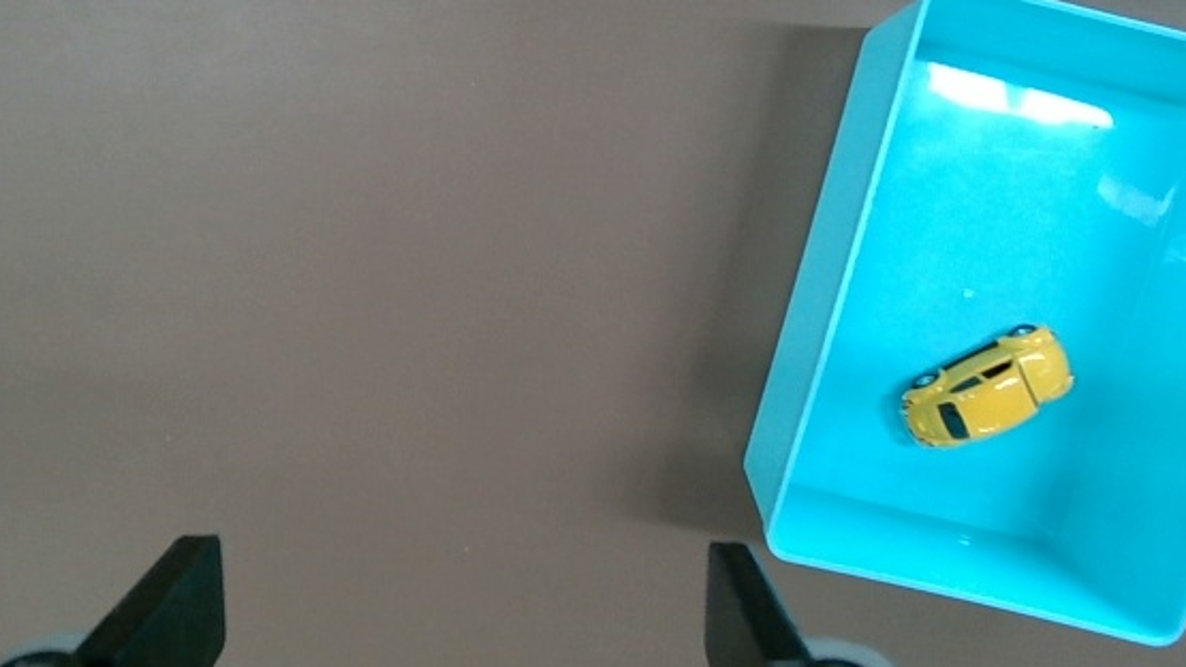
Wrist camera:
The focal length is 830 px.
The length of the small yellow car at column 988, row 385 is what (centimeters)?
Approx. 10.4cm
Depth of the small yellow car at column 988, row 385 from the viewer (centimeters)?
Approx. 51.0cm
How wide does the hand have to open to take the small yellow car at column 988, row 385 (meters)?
Approx. 0.050m
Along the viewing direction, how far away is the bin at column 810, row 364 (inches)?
Approx. 18.0in
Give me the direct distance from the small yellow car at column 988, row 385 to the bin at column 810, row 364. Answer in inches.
Approx. 5.6in
